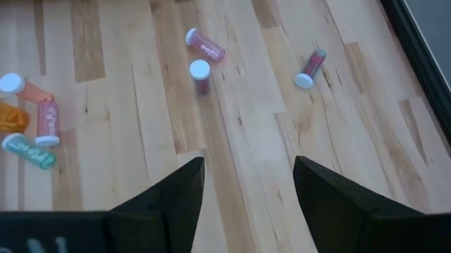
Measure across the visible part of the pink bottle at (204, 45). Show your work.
True size ~ 6.6 cm
Opposite edges: (187, 33), (221, 58)
Apparent size = sqrt((221 - 187)**2 + (58 - 33)**2) = 42 px
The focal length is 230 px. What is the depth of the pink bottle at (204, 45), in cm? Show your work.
Depth = focal length * true size / apparent size = 230 * 6.6 / 42 = 36.1 cm
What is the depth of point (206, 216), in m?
0.31
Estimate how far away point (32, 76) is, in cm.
35.3
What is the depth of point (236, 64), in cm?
36.7
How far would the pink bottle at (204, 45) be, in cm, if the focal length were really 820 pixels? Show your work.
Depth = focal length * true size / apparent size = 820 * 6.6 / 42 = 128.9 cm
